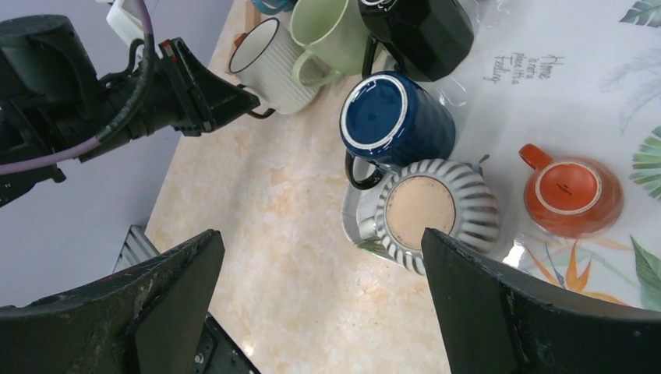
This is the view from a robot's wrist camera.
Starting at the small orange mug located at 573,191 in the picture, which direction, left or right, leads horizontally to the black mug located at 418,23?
left

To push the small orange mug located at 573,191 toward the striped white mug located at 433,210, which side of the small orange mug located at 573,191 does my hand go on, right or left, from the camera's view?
right

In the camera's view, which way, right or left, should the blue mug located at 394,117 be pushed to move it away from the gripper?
right

